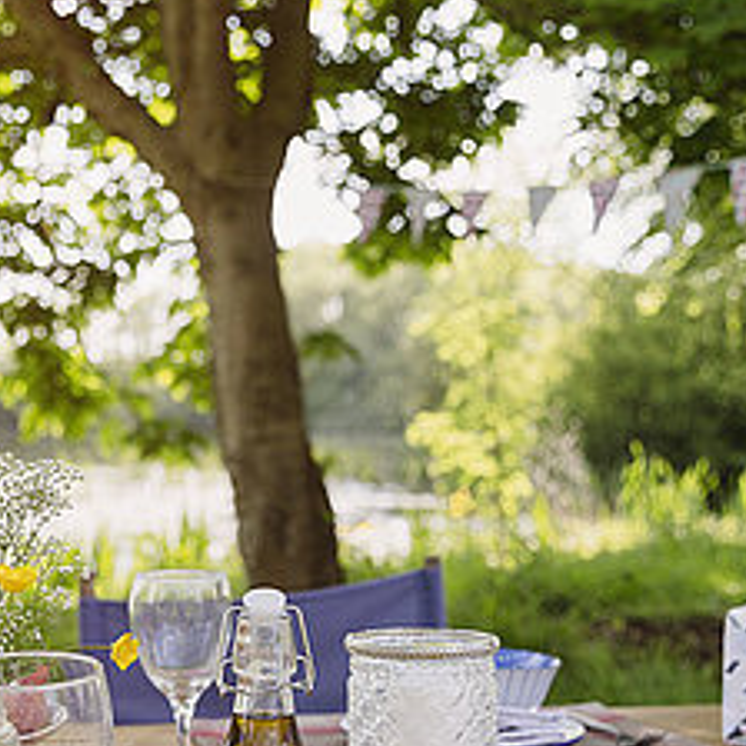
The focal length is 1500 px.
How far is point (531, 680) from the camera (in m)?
1.733
